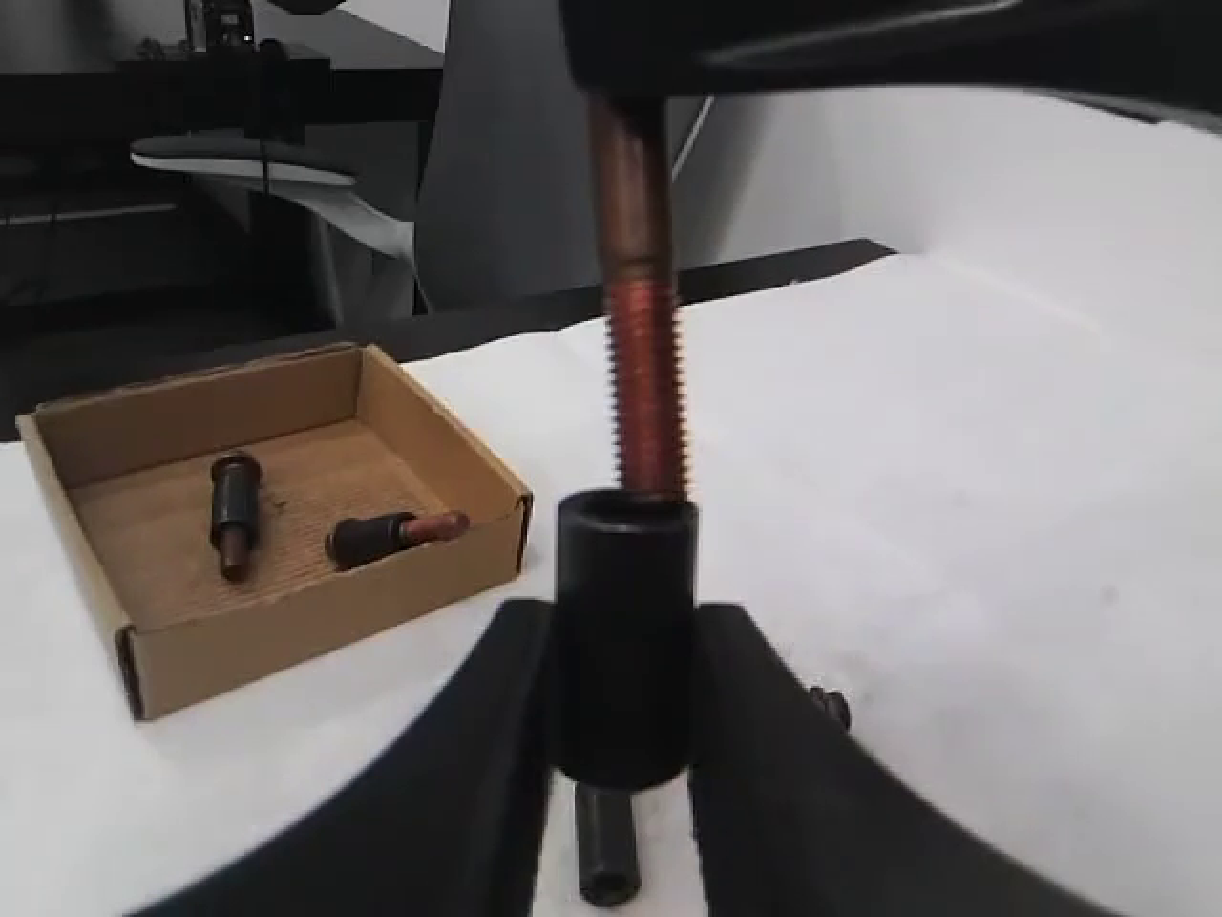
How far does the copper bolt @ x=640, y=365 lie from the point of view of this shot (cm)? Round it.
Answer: 12cm
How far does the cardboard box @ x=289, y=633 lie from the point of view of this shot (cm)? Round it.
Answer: 33cm
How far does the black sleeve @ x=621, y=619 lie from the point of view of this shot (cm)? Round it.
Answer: 11cm
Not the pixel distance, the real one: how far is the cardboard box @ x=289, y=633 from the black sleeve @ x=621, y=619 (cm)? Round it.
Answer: 25cm
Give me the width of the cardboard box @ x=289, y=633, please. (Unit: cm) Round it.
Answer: 16cm
